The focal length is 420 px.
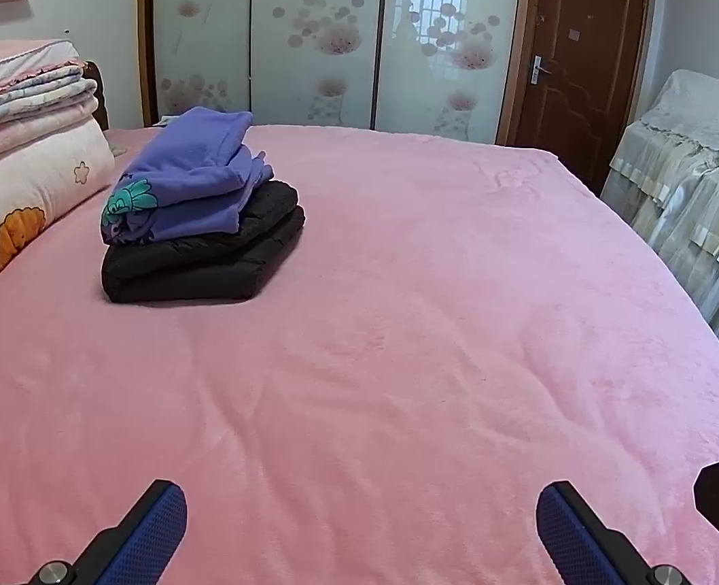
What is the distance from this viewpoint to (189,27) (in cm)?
204.4

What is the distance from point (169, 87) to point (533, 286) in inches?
103.25

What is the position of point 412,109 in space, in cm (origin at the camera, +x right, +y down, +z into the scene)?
(29.5, -106.0, 221.8)

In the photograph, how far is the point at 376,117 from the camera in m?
2.273

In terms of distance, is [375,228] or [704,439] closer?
[704,439]

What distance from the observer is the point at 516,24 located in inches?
76.38

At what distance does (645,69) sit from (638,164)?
1405 mm

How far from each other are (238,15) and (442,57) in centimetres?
119.0

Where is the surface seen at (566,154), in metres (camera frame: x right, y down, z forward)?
(1.486, -1.060, 2.671)

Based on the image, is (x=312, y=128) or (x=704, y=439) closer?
(x=704, y=439)

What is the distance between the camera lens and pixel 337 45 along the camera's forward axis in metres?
2.053

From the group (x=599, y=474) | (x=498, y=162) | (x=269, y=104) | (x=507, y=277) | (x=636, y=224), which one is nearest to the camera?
(x=599, y=474)

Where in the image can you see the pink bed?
(393, 381)

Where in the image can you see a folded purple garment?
[196, 177]

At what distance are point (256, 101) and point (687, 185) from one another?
7.365 feet

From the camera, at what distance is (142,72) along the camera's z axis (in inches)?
80.82

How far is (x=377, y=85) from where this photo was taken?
2160mm

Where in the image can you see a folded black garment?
(210,252)

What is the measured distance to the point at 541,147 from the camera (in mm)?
2690

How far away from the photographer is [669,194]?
1220 mm
